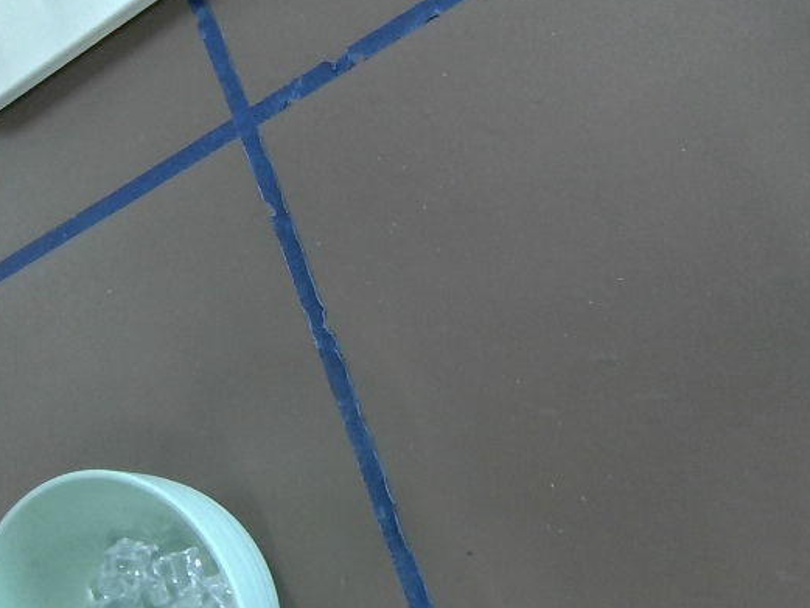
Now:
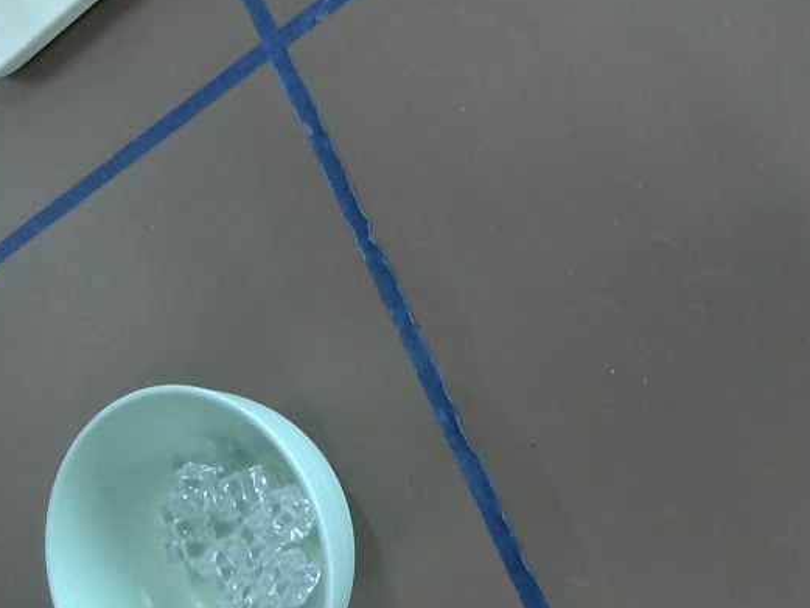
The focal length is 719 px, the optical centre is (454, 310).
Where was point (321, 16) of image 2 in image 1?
[292, 99]
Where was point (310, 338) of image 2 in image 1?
[256, 420]
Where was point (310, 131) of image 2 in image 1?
[273, 212]
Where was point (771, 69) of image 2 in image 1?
[726, 200]
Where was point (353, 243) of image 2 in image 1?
[307, 329]
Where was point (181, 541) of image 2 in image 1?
out of view
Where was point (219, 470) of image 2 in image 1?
[155, 549]
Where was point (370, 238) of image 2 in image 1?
[324, 326]
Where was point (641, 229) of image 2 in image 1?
[590, 345]
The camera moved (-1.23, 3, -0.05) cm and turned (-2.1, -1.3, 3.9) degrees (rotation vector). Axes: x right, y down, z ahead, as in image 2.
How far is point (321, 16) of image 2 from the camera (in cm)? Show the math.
Same point in image 1: (292, 99)
Lens distortion: small
Corrected for the turn = (292, 99) rotated by (2.1, 1.3, -3.9) degrees = (292, 82)
Parallax in y = 82 − 16 = 66 px
Pixels from centre = 82 − 310 = -228 px
Depth = (focal length × move down − pixels from centre × move ahead) / parallax = (719 × 3 − (-228) × (-0.05)) / 66 = (2157 − 11.4) / 66 = 2145.6 / 66 = 32.5 cm
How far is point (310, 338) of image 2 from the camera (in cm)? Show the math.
Same point in image 1: (256, 420)
Lens distortion: small
Corrected for the turn = (256, 420) rotated by (2.1, 1.3, -3.9) degrees = (281, 405)
Parallax in y = 405 − 338 = 67 px
Pixels from centre = 405 − 310 = 95 px
Depth = (focal length × move down − pixels from centre × move ahead) / parallax = (719 × 3 − 95 × (-0.05)) / 67 = (2157 − (-4.75)) / 67 = 2161.75 / 67 = 32.3 cm
